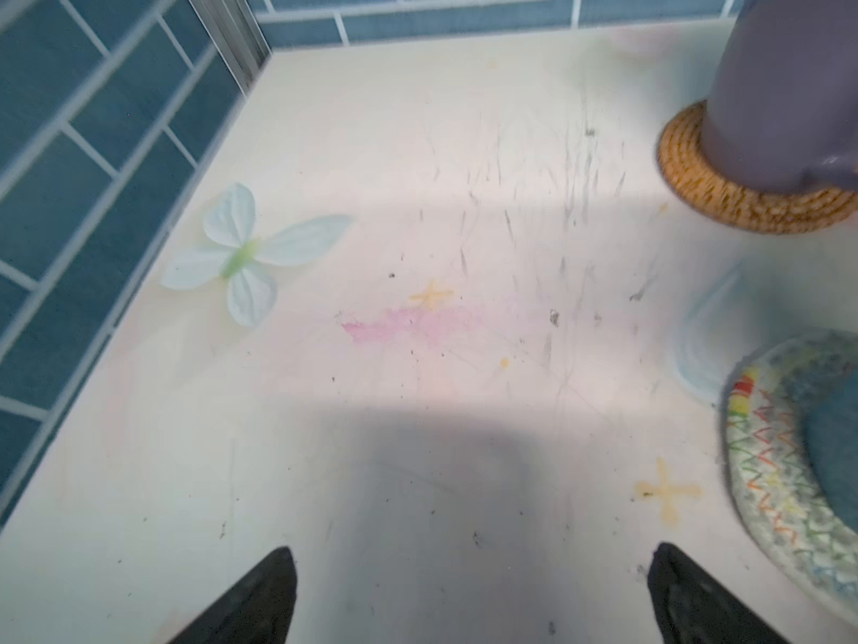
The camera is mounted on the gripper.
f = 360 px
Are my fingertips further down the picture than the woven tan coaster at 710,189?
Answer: yes
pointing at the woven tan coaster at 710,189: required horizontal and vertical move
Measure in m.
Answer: right 0.137, up 0.072
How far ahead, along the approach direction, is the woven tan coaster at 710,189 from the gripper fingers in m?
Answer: 0.156
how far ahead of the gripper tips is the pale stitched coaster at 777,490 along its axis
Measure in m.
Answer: 0.038
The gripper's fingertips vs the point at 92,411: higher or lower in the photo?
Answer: lower
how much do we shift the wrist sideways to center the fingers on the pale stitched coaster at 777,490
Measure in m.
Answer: right 0.118
